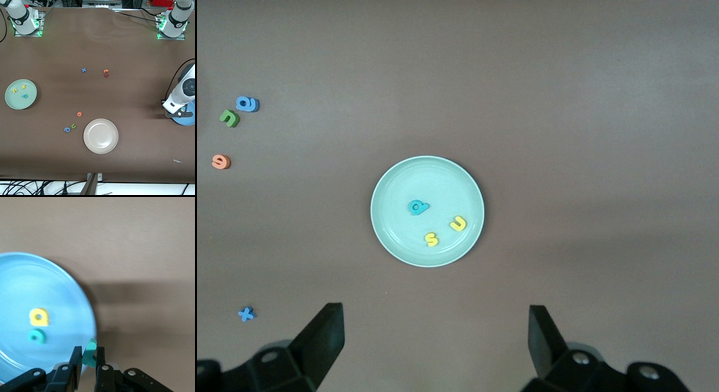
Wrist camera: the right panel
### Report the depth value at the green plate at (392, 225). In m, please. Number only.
0.574

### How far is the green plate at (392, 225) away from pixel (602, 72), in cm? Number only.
45.0

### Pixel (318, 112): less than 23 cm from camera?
No.

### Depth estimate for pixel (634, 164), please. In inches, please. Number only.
21.9

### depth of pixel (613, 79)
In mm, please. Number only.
532

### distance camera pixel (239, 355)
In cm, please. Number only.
63.5

